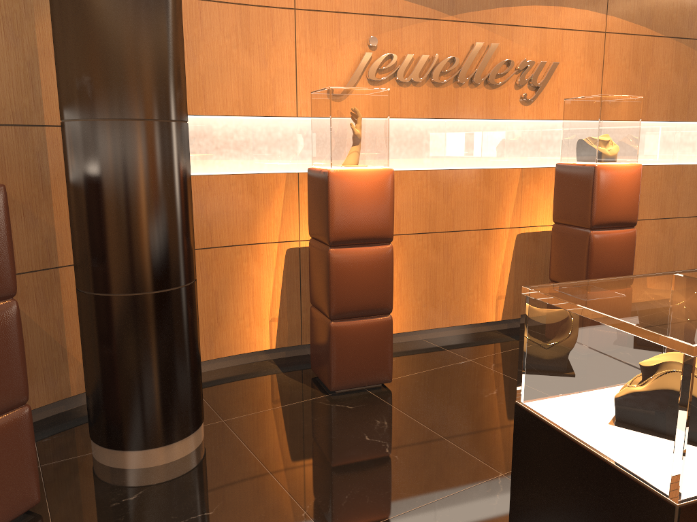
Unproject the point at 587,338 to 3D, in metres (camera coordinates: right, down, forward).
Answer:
(0.63, 0.21, 1.59)

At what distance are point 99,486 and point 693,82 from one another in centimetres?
593

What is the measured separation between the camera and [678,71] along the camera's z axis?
18.3ft

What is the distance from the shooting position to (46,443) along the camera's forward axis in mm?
3407

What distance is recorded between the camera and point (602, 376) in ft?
5.08

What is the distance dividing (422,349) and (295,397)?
1360 mm

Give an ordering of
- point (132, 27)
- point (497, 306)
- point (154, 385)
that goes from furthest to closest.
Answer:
point (497, 306)
point (154, 385)
point (132, 27)

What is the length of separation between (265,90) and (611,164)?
262cm

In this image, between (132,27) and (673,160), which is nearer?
(132,27)

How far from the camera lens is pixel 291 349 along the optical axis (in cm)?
478

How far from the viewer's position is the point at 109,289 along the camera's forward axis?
9.68 ft

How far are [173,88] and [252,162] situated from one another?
1413mm

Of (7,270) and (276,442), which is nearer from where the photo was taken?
(7,270)

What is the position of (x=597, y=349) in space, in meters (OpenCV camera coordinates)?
(0.64, 0.23, 1.56)

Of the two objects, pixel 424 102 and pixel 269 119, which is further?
pixel 424 102

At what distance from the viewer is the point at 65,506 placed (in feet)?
9.23

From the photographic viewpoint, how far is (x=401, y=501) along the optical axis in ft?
9.30

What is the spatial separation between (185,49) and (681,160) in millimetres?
4659

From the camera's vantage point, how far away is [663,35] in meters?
5.45

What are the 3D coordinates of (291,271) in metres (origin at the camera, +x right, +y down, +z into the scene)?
(-0.43, 0.08, 4.61)

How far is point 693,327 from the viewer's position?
1.42 m

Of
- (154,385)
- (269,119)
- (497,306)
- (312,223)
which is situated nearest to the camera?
(154,385)

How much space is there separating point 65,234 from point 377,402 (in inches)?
86.7
